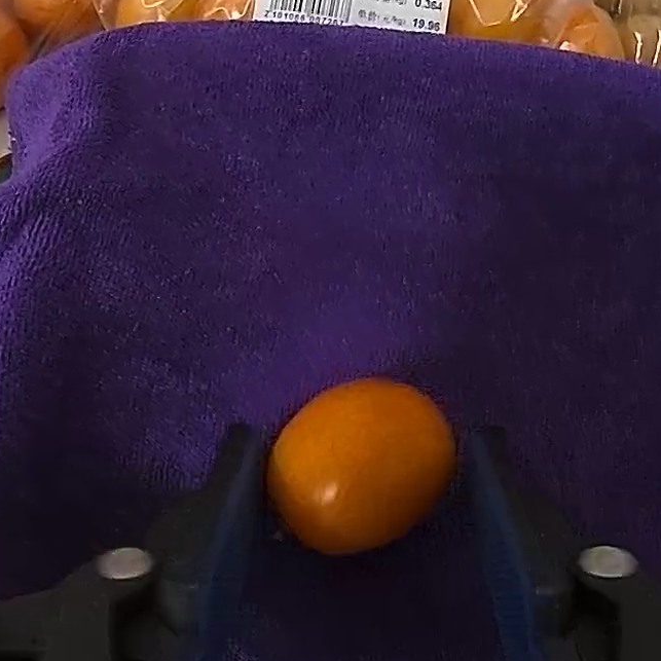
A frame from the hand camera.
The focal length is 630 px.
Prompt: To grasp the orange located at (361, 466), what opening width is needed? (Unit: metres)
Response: 0.034 metres

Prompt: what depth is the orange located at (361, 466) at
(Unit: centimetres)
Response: 10.1 centimetres

